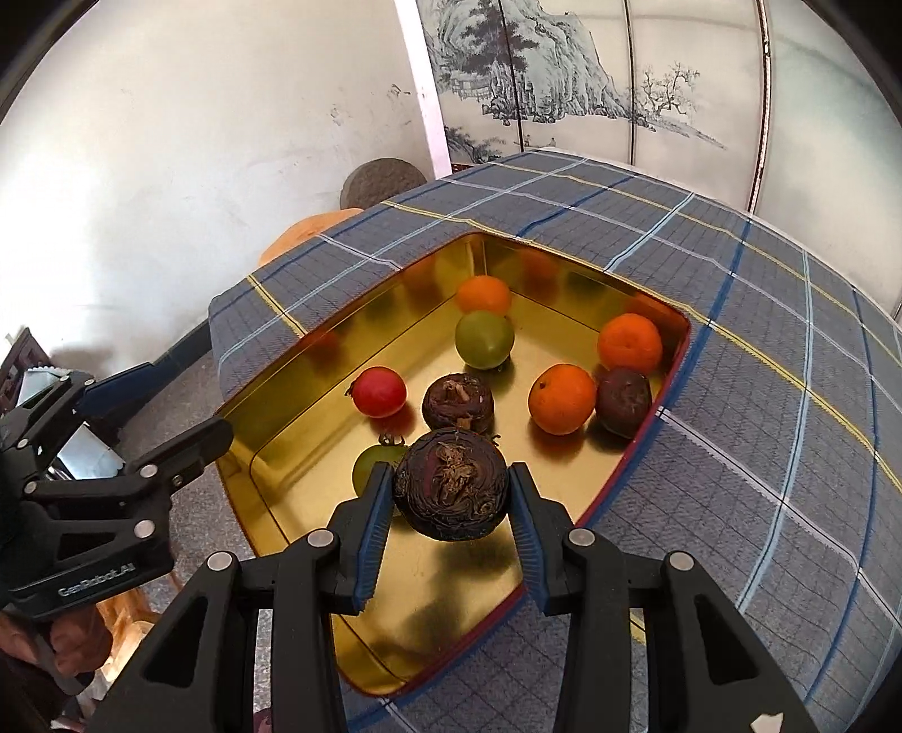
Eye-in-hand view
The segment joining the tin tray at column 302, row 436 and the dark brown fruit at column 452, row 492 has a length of 14.4 centimeters.
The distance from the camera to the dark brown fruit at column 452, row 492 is 10.2 centimeters.
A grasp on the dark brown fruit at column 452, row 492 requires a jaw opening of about 3.7 centimeters.
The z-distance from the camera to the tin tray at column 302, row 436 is 21.0 centimeters.
